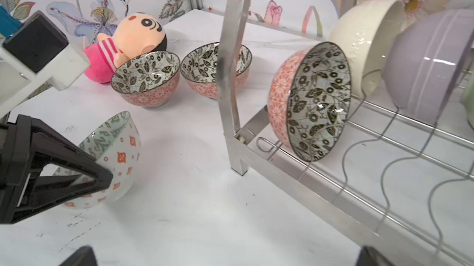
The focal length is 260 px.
**Question:** In the displayed image, does the leaf-patterned bowl located at [116, 140] lie down or up relative to the small round ceramic bowl located at [200, 61]?
**Answer:** down

**Question:** In the picture, is the small round ceramic bowl located at [200, 61] further left or further right than the leaf-patterned bowl located at [116, 140]?
**Answer:** right

**Question:** Okay, so there's the leaf-patterned bowl located at [116, 140]. Is the small round ceramic bowl located at [200, 61] closer to the camera than that, or farther?
**Answer:** farther

